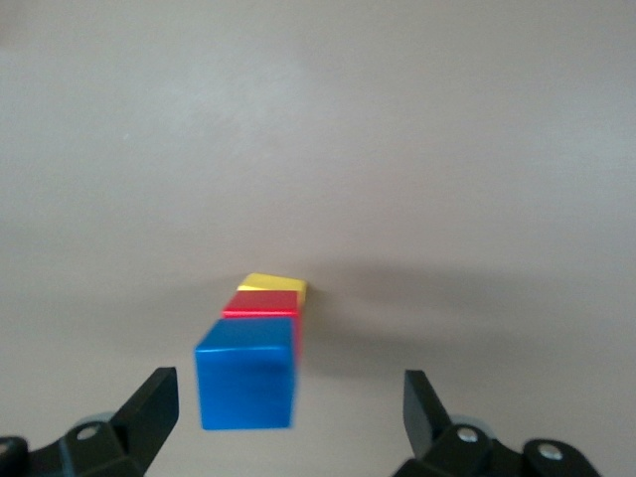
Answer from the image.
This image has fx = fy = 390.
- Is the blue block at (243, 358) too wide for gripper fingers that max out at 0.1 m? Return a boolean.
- False
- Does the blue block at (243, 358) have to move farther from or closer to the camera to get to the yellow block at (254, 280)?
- Farther.
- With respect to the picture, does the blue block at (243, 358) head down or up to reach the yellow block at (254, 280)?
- Up.
